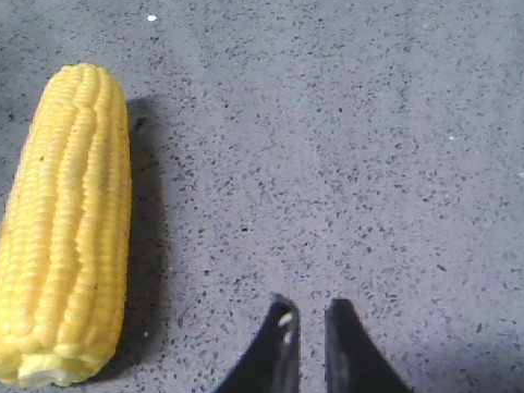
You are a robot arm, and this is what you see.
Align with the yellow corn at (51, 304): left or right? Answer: left
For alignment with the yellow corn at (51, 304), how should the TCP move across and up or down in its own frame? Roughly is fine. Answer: 9 centimetres left, then 3 centimetres down
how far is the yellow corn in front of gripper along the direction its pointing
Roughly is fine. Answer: 6 centimetres
